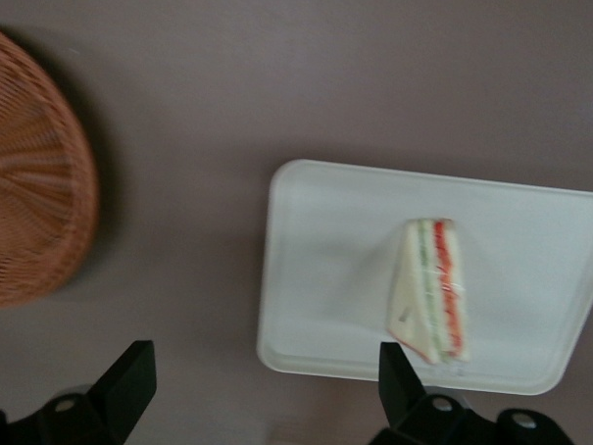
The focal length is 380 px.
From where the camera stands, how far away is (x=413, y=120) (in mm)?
382

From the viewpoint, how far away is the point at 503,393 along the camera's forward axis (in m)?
0.484

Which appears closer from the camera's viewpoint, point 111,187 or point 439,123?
point 439,123

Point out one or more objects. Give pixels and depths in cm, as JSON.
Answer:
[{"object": "sandwich", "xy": [430, 286], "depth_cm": 37.7}, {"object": "basket", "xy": [25, 180], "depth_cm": 40.0}, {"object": "tray", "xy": [326, 237], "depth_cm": 42.3}]

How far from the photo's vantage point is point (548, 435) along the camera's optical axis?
8.9 centimetres

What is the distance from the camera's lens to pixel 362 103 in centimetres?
37.8

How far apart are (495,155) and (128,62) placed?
0.380 metres

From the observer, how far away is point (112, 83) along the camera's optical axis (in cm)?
37.7

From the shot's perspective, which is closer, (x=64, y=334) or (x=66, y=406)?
(x=66, y=406)

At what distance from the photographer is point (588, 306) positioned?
440mm

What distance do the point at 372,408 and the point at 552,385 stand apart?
22.7cm

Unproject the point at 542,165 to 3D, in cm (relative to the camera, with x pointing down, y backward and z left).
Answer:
(-6.0, -39.1, -25.6)

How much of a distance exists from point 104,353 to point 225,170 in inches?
11.51

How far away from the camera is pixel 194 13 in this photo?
1.170 ft

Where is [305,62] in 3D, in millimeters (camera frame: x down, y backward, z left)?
(-155, -368, -9)

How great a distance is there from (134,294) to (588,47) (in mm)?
541

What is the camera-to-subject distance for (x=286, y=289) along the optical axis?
0.445 meters

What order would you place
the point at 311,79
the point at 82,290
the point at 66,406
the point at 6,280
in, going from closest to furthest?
1. the point at 66,406
2. the point at 311,79
3. the point at 6,280
4. the point at 82,290
